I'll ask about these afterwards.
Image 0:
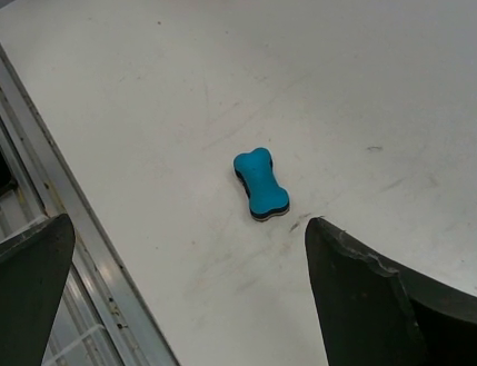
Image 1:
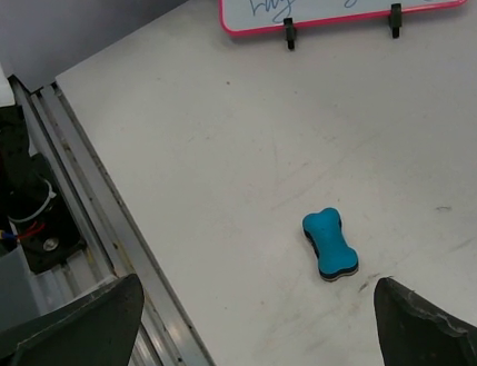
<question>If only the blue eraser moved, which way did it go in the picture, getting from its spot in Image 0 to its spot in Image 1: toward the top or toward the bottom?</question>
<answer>toward the bottom</answer>
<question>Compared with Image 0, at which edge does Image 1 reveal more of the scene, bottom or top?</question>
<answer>top</answer>
